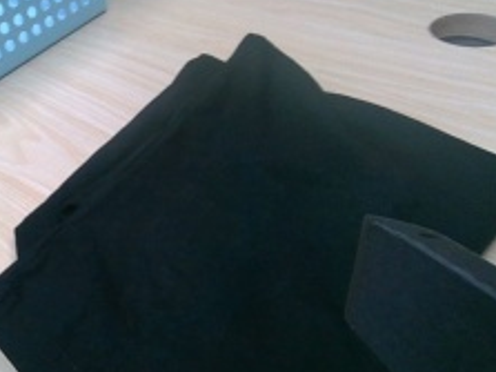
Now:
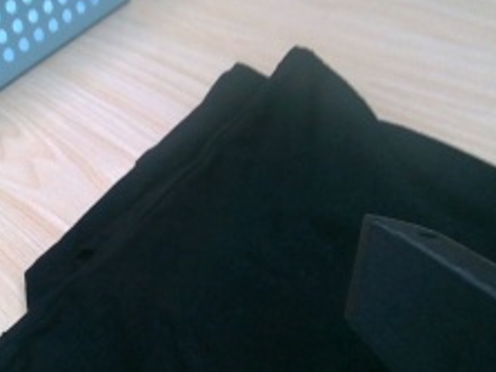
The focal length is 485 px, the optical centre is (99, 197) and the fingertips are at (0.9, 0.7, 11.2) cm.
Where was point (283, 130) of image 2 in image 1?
[241, 100]
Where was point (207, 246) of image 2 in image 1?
[177, 193]
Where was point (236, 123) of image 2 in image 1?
[200, 97]
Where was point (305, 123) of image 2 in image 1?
[260, 94]
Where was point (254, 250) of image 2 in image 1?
[217, 194]
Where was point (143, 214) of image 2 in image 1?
[120, 172]
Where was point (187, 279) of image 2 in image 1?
[160, 221]
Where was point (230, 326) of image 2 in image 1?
[197, 254]
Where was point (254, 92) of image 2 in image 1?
[214, 72]
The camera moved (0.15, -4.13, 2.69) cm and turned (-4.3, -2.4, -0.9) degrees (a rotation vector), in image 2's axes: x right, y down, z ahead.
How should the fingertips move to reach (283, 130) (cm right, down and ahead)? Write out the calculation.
Match in image 1: (241, 100)
Lens distortion: small
Without the rotation = (241, 100) rotated by (4.3, 2.4, 0.9) degrees = (268, 62)
Shift in y = 62 - 130 = -68 px
Pixels from centre = 62 - 197 = -135 px
Depth = (focal length * move down - pixels from centre * move ahead) / shift = (485 * (-4.13) - (-135) * 2.69) / (-68) = (-2003.05 - (-363.15)) / (-68) = -1639.9 / (-68) = 24.1 cm
Right of the camera = (x - centre x) * depth / focal length = (283 - 99) * 24.1 / 485 = 9.1 cm
Down from the camera = (y - centre y) * depth / focal length = (130 - 197) * 24.1 / 485 = -3.3 cm
Offset = (right, down, depth) - fingertips = (9.1, -3.3, 24.1) - (0.9, 0.7, 11.2) = (8.2, -4.0, 12.9) cm
Between the fingers? no
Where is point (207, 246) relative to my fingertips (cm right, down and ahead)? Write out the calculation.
Match in image 1: (177, 193)
Lens distortion: small
Without the rotation = (177, 193) rotated by (4.3, 2.4, 0.9) degrees = (199, 158)
Shift in y = 158 - 246 = -88 px
Pixels from centre = 158 - 197 = -39 px
Depth = (focal length * move down - pixels from centre * move ahead) / shift = (485 * (-4.13) - (-39) * 2.69) / (-88) = (-2003.05 - (-104.91)) / (-88) = -1898.14 / (-88) = 21.6 cm
Right of the camera = (x - centre x) * depth / focal length = (207 - 99) * 21.6 / 485 = 4.8 cm
Down from the camera = (y - centre y) * depth / focal length = (246 - 197) * 21.6 / 485 = 2.2 cm
Offset = (right, down, depth) - fingertips = (4.8, 2.2, 21.6) - (0.9, 0.7, 11.2) = (3.9, 1.5, 10.4) cm
Between the fingers? no
